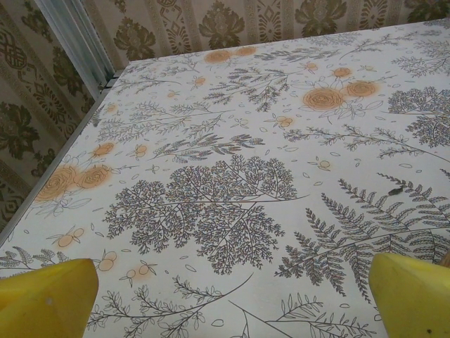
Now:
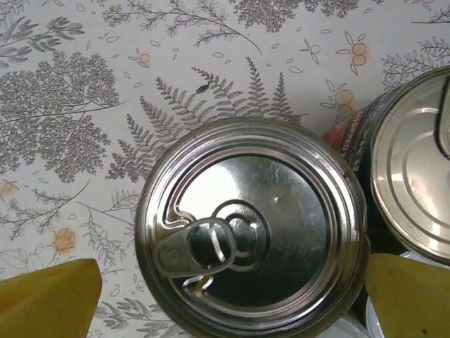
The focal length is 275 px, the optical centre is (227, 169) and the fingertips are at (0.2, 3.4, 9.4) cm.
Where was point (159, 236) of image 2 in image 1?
out of view
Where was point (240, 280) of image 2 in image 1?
out of view
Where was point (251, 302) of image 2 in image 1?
out of view
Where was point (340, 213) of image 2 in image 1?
out of view
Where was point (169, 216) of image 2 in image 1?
out of view
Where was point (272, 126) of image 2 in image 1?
out of view
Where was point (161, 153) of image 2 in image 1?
[352, 252]
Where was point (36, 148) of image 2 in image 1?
[192, 231]
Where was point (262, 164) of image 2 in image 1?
out of view
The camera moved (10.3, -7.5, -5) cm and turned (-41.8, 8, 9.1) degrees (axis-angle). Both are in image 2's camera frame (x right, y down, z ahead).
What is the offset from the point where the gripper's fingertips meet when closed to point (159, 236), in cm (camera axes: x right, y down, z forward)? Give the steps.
Match in image 1: out of view, so can't triangulate
Depth by eye: about 10.2 cm
Right of the camera = (x - centre x) * depth / focal length = (159 - 227) * 10.2 / 275 = -2.5 cm
Down from the camera = (y - centre y) * depth / focal length = (236 - 169) * 10.2 / 275 = 2.5 cm
Offset = (right, down, depth) - fingertips = (-2.5, 2.5, 10.2) - (0.2, 3.4, 9.4) = (-2.7, -0.9, 0.8) cm
Between the fingers? maybe
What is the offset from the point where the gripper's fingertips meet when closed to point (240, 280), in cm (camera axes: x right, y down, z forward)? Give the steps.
Match in image 1: out of view, so can't triangulate
Depth by eye: about 10.0 cm
Right of the camera = (x - centre x) * depth / focal length = (240 - 227) * 10.0 / 275 = 0.5 cm
Down from the camera = (y - centre y) * depth / focal length = (280 - 169) * 10.0 / 275 = 4.0 cm
Offset = (right, down, depth) - fingertips = (0.5, 4.0, 10.0) - (0.2, 3.4, 9.4) = (0.3, 0.6, 0.6) cm
Between the fingers? yes
